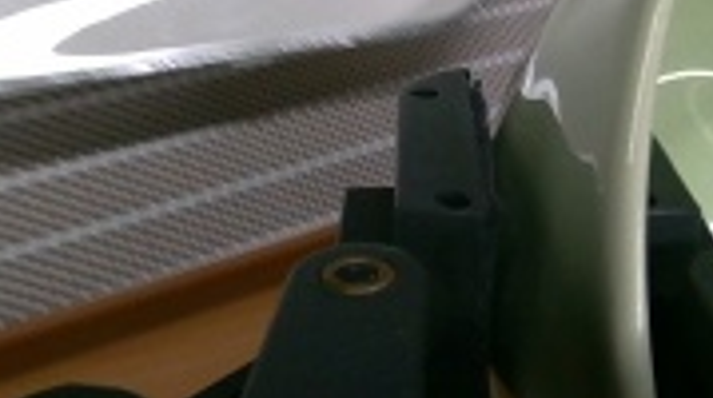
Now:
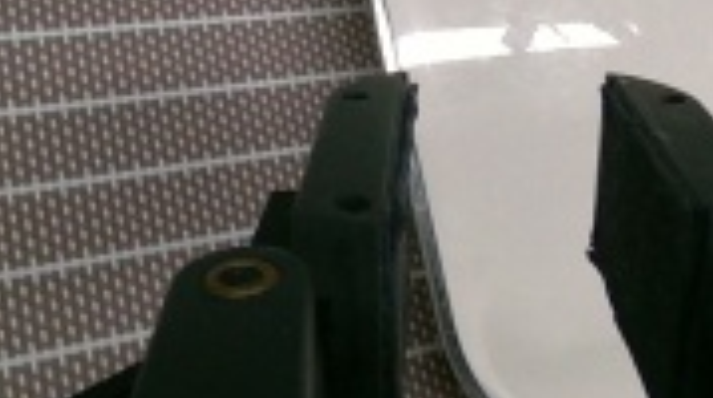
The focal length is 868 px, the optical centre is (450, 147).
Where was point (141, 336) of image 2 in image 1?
out of view
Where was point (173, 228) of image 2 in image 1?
out of view
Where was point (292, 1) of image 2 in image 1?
out of view
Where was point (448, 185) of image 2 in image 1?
out of view
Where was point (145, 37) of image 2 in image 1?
out of view
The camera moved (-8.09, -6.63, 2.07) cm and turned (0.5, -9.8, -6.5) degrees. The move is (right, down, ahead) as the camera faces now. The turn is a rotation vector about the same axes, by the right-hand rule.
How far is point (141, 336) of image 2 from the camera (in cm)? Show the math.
Same point in image 1: out of view, so can't triangulate
Depth by eye ≈ 13.0 cm
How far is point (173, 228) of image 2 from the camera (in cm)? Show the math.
Same point in image 1: out of view, so can't triangulate
Depth by eye ≈ 13.7 cm
